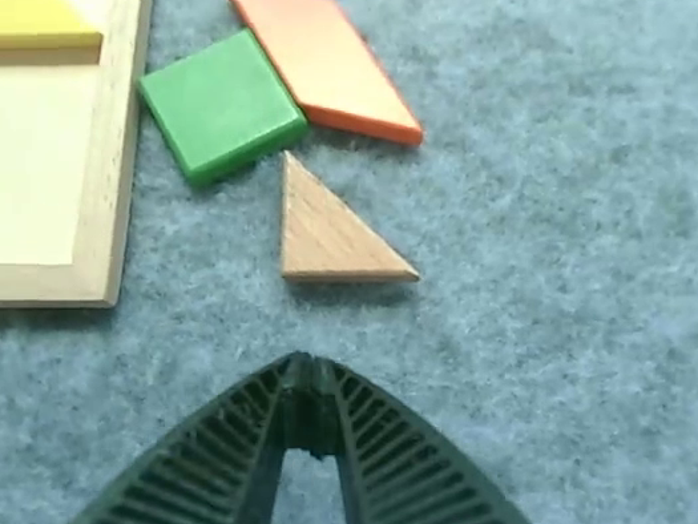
As seen in the photo, which lies farther from the camera: the spot at (460, 9) or the wood triangle located at (329, 232)?
the spot at (460, 9)
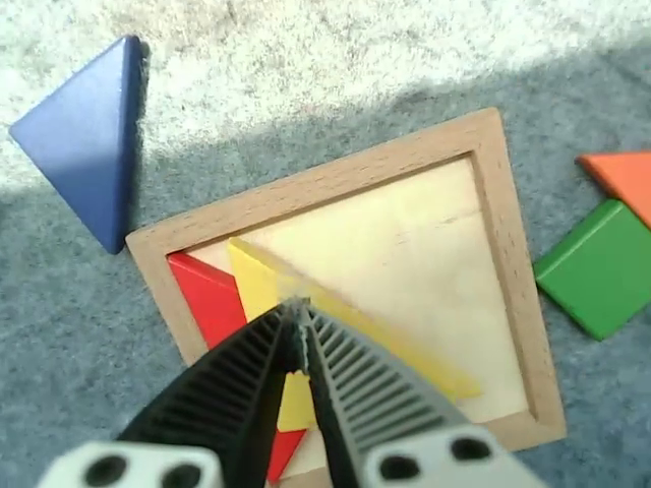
As seen in the photo, which lies farther from the camera: the yellow triangle located at (259, 280) or the spot at (395, 425)?
the yellow triangle located at (259, 280)
